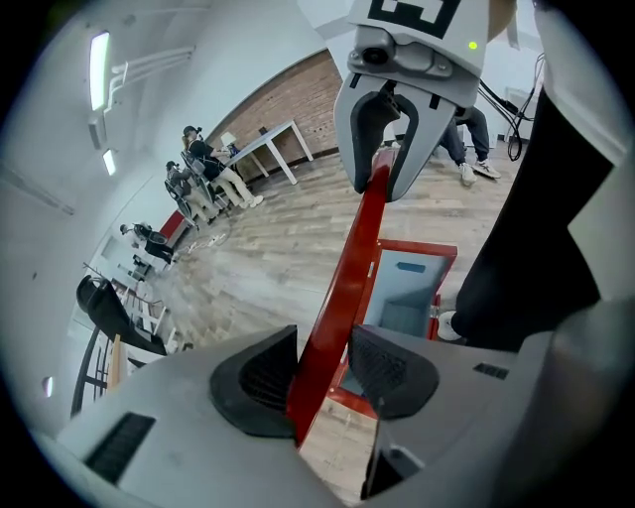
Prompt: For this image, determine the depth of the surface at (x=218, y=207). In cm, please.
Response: 303.3

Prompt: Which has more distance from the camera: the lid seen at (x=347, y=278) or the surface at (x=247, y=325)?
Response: surface at (x=247, y=325)

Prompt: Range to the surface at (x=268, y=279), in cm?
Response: 116.4

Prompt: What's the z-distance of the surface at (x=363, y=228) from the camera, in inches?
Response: 5.0

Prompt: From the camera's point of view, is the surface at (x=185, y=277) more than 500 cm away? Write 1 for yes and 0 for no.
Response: 0

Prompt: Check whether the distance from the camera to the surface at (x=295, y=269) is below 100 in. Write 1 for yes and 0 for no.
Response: 1

